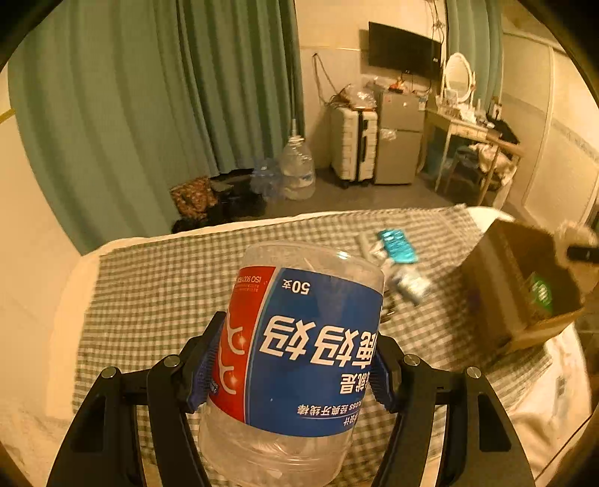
### At what distance from the camera does the grey-and-white checked cloth located at (x=157, y=285) appear, in cm? Round it. Return JSON.
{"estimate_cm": 44}

### Give me the depth of the blue-and-red label located at (x=300, y=356). Report lengths in cm. Round it. Return JSON.
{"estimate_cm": 7}

### delta depth the spot at pixel (x=431, y=154) vs the spot at pixel (x=236, y=386), in cm? Round it. Return JSON.
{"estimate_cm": 162}

